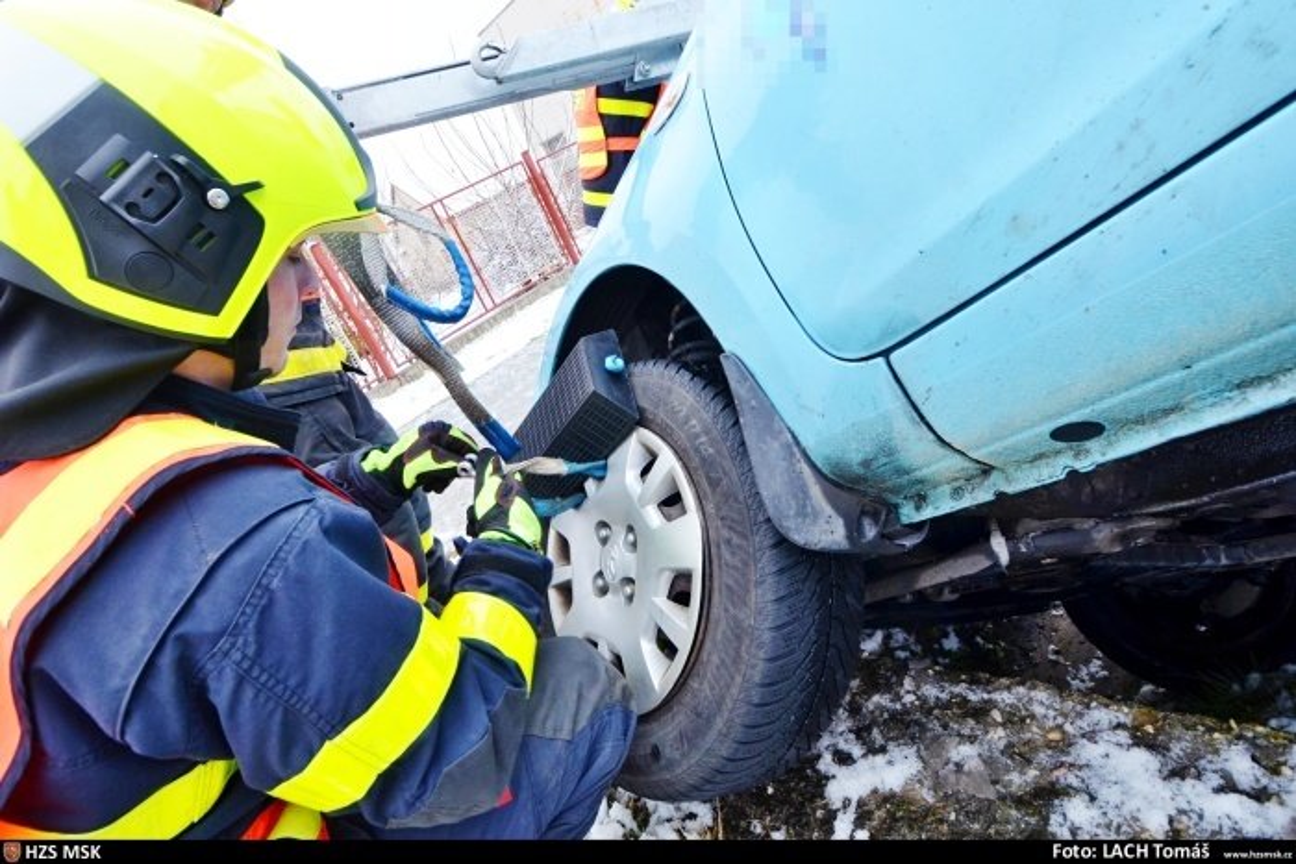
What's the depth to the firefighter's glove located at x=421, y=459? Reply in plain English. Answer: From the viewpoint of this photo, the firefighter's glove located at x=421, y=459 is 1.301 m away.
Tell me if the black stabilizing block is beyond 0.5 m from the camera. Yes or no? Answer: yes
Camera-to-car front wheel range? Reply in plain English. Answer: From the lens, the car front wheel is about 1.079 m away.
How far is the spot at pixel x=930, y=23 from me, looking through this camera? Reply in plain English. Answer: The distance from the camera to the spot at pixel x=930, y=23 comes out to 0.741 m.
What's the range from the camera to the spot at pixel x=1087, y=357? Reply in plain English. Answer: The estimated depth of the spot at pixel x=1087, y=357 from the camera is 0.741 m.
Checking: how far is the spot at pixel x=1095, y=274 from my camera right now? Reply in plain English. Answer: The spot at pixel x=1095, y=274 appears at a camera distance of 0.713 m.
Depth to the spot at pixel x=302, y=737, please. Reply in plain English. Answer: The spot at pixel x=302, y=737 sits 0.787 m from the camera.
